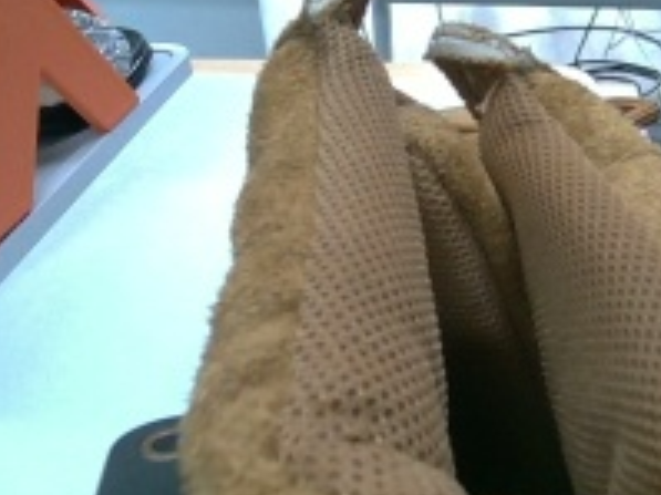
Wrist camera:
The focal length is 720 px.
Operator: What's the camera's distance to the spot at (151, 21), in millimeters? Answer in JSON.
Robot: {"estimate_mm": 1782}
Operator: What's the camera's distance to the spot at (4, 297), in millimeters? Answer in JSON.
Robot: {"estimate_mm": 299}
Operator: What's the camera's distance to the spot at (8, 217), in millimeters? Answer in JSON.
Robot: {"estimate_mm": 310}
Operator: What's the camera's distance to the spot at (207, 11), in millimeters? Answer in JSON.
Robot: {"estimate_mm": 1759}
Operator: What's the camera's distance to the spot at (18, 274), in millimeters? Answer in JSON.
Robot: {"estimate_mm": 311}
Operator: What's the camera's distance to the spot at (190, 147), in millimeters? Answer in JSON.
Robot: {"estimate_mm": 387}
